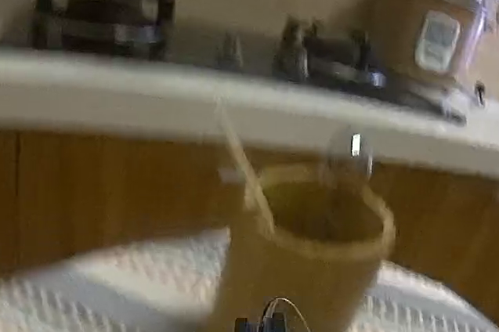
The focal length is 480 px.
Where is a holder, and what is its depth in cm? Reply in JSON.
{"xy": [301, 258], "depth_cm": 25.1}
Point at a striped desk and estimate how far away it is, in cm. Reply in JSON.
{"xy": [75, 322], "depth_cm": 31.8}
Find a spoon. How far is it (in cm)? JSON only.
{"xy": [301, 322], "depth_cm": 27.4}
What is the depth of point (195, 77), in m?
0.550
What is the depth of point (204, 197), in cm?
57.8
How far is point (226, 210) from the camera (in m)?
0.599
